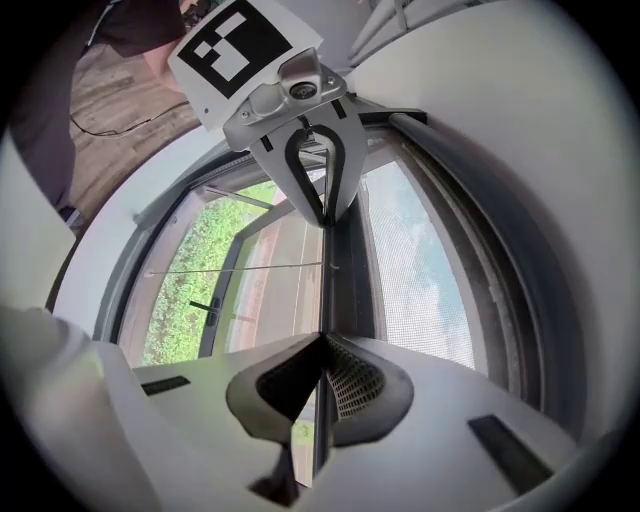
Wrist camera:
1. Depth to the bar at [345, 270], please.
~12.7 cm
